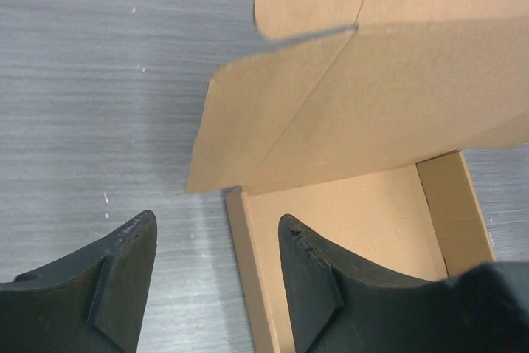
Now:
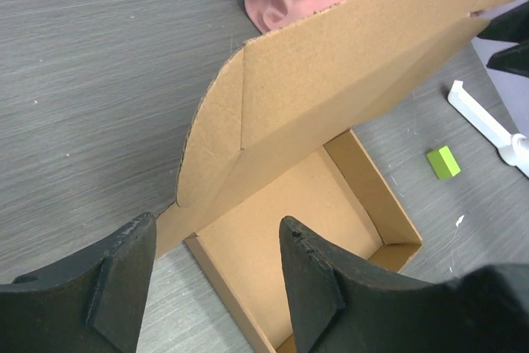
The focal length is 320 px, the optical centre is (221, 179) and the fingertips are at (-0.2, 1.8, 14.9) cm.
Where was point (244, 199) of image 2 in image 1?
[306, 182]
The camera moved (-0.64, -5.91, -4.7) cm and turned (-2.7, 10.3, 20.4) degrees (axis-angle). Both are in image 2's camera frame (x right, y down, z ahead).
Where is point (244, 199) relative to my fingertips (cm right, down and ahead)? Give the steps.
Same point in image 1: (306, 182)
Lens distortion: small
With the camera's turn undone = (306, 182) rotated by (2.7, -10.3, -20.4) degrees = (241, 148)
Shift in y = 148 − 199 = -51 px
Pixels from centre = 148 − 179 = -31 px
Depth = (focal length × move down − pixels from centre × move ahead) / shift = (320 × (-5.91) − (-31) × (-4.7)) / (-51) = (-1891.2 − 145.7) / (-51) = -2036.9 / (-51) = 39.9 cm
Right of the camera = (x − centre x) × depth / focal length = (244 − 221) × 39.9 / 320 = 2.9 cm
Down from the camera = (y − centre y) × depth / focal length = (199 − 179) × 39.9 / 320 = 2.5 cm
From the fingertips = (right, down, depth) − fingertips = (2.9, 2.5, 39.9) − (-0.2, 1.8, 14.9) = (3.1, 0.7, 25.0) cm
If I closed now, would that point be between the fingertips? no
